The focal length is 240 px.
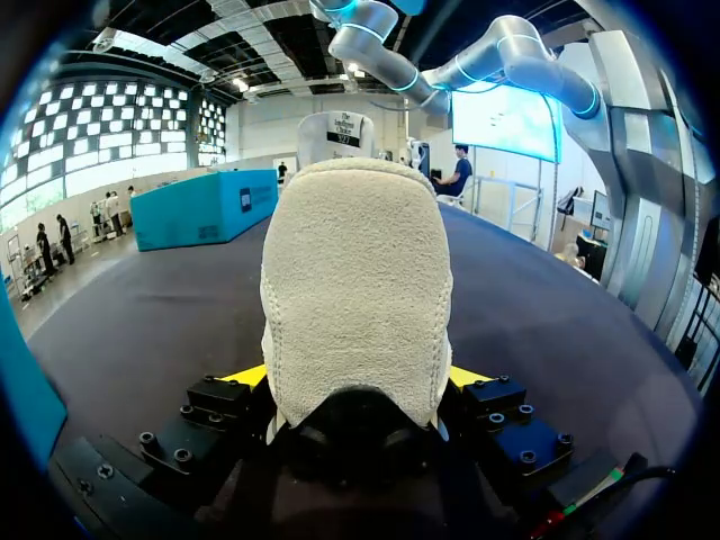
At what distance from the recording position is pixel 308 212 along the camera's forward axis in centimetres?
6.7

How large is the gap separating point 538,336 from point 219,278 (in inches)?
14.15

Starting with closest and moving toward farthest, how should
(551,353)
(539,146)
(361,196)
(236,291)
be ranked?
(361,196), (551,353), (236,291), (539,146)

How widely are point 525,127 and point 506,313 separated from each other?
2.039 metres

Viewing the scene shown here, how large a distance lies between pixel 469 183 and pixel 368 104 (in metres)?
4.161

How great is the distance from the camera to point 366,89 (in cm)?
508.0

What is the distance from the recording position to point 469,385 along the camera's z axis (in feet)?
0.245

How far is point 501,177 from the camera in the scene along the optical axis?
2.947 m

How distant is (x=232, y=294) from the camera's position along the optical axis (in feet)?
0.773

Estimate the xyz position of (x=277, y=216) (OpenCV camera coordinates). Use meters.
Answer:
(-0.026, -0.019, 0.070)

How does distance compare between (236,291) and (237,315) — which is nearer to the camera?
(237,315)

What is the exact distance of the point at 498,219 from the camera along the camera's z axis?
11.223ft

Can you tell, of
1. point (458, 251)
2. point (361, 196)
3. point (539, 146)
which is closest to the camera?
point (361, 196)

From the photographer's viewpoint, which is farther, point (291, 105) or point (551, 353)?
point (291, 105)

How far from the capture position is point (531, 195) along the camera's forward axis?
2547mm

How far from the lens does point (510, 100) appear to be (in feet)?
4.071

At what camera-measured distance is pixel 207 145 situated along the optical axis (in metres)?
4.907

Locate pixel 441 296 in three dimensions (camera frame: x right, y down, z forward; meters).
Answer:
(0.025, 0.006, 0.070)

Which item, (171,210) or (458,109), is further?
(458,109)

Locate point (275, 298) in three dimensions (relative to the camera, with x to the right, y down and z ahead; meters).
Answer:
(-0.025, 0.007, 0.069)

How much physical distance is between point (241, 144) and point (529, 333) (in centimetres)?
767.1

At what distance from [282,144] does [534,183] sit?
620.2 centimetres

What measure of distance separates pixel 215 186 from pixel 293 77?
19.796ft
